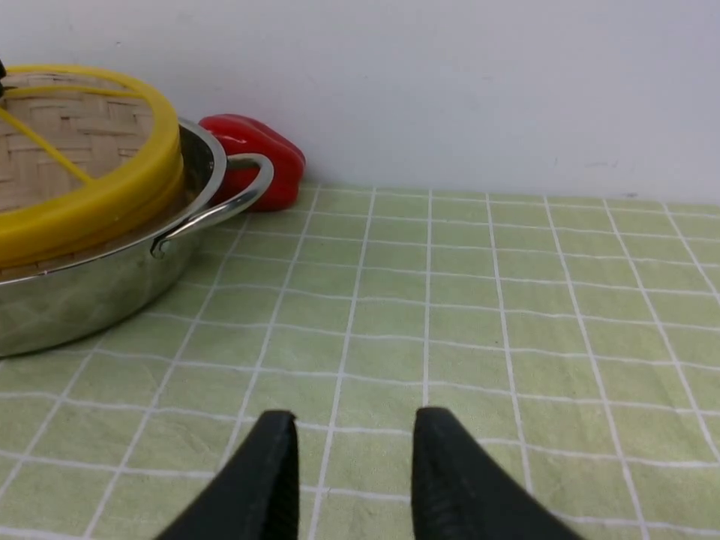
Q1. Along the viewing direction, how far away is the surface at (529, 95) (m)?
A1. 0.536 meters

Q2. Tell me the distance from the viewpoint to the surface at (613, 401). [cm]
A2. 37.1 centimeters

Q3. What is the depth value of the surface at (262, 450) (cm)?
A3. 9.7 centimeters

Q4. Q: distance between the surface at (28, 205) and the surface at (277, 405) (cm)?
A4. 16.8 centimeters

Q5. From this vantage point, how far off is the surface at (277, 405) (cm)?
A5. 36.0 centimeters

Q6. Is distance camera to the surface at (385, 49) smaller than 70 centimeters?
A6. Yes

